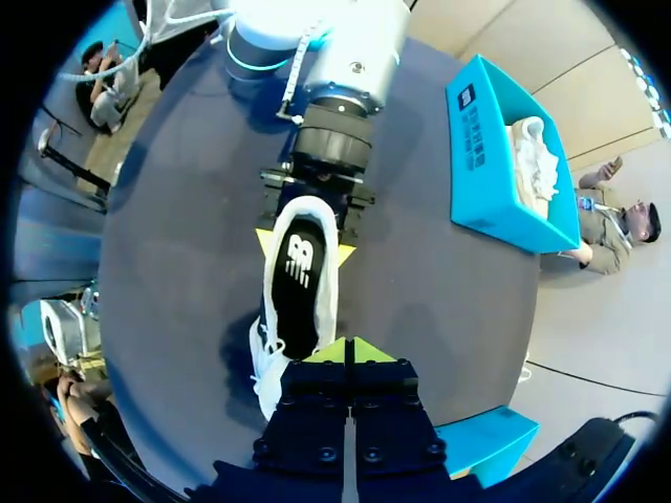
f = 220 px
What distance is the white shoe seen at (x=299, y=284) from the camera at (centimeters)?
approximately 26cm

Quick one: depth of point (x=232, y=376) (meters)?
approximately 0.26m

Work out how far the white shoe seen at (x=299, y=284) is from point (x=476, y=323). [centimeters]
approximately 33cm

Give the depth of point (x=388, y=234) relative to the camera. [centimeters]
approximately 32cm

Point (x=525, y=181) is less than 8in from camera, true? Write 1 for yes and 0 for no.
0

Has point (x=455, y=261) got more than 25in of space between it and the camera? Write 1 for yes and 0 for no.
0

